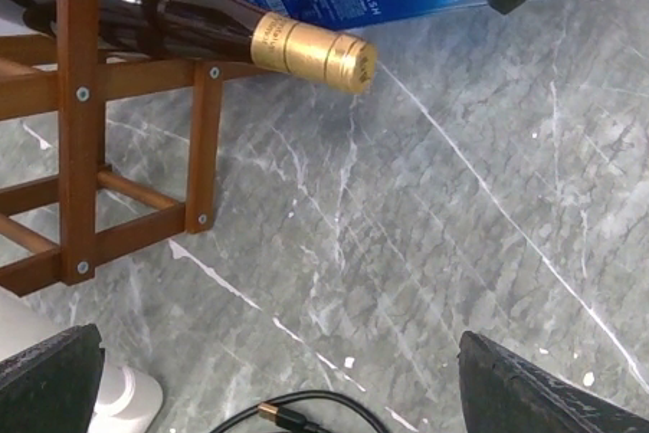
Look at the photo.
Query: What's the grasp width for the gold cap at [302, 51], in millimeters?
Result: That'd be about 28 mm.
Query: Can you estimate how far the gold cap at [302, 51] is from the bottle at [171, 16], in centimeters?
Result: 8.3 cm
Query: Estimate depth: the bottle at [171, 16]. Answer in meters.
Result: The bottle at [171, 16] sits about 0.354 m away.
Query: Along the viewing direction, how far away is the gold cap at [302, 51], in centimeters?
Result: Its depth is about 33.3 cm.
